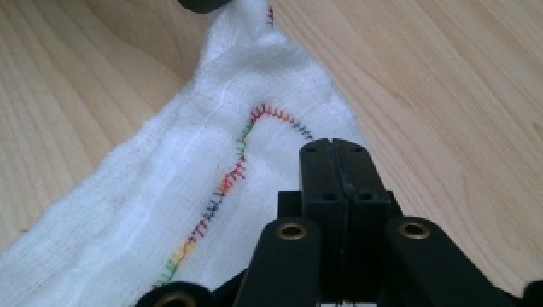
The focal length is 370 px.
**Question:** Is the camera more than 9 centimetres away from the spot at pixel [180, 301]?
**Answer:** nope

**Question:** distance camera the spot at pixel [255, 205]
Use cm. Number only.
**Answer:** 13.1

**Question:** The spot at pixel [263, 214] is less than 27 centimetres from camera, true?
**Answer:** yep

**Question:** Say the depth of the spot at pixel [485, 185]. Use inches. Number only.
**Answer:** 6.8

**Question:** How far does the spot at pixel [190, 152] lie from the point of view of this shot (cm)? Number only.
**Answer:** 13.4

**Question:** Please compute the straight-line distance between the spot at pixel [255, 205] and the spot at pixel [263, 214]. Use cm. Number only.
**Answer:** 0.4

